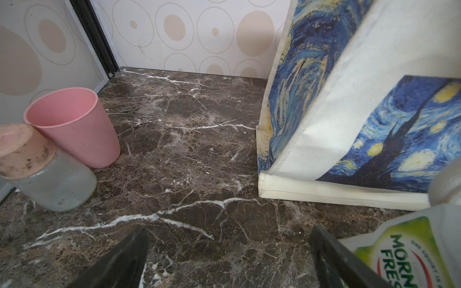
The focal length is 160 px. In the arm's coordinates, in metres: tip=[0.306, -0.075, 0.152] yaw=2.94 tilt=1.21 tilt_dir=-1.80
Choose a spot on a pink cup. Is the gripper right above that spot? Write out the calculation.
Pink cup: at (68, 114)
Spot straight below the gripper: (218, 268)
Gap right in the picture ≈ -0.235 m
Gap up in the picture ≈ 0.164 m
Picture right, in the arm's axes = (cos(yaw), sin(yaw)) = (cos(2.94), sin(2.94)) = (-0.980, 0.200)
Picture up, in the arm's axes = (-sin(yaw), cos(yaw)) = (-0.200, -0.980)
Move = gap right × picture right + gap up × picture up = -0.235 × (-0.980, 0.200) + 0.164 × (-0.200, -0.980) = (0.197, -0.208) m
Goal = tip + move = (0.306, -0.075) + (0.197, -0.208) = (0.503, -0.283) m
Distance to move = √(0.197² + (-0.208)²) = 0.286 m
Lined up (within 0.02 m)? 0.286 ≥ 0.02, so no
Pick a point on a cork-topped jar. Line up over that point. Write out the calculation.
Cork-topped jar: at (47, 174)
Spot straight below the gripper: (218, 268)
Gap right in the picture ≈ -0.206 m
Gap up in the picture ≈ 0.074 m
Picture right, in the arm's axes = (cos(yaw), sin(yaw)) = (cos(2.94), sin(2.94)) = (-0.980, 0.200)
Picture up, in the arm's axes = (-sin(yaw), cos(yaw)) = (-0.200, -0.980)
Move = gap right × picture right + gap up × picture up = -0.206 × (-0.980, 0.200) + 0.074 × (-0.200, -0.980) = (0.187, -0.114) m
Goal = tip + move = (0.306, -0.075) + (0.187, -0.114) = (0.493, -0.189) m
Distance to move = √(0.187² + (-0.114)²) = 0.219 m
Lined up before the move (within 0.02 m)? 0.219 ≥ 0.02, so no
